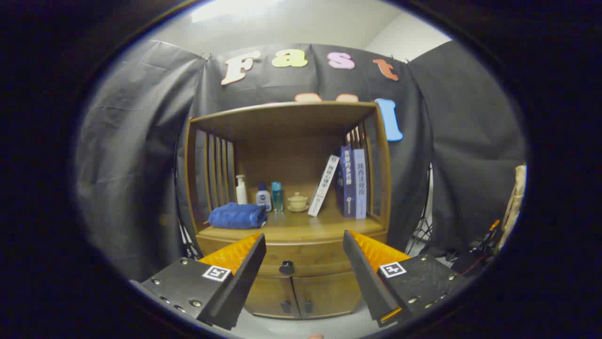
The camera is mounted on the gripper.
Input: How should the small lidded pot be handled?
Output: Gently, keeping the lid steady
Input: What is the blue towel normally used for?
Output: It is normally used for drying things.
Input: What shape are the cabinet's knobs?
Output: Round
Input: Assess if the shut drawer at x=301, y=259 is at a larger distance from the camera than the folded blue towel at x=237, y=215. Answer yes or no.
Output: no
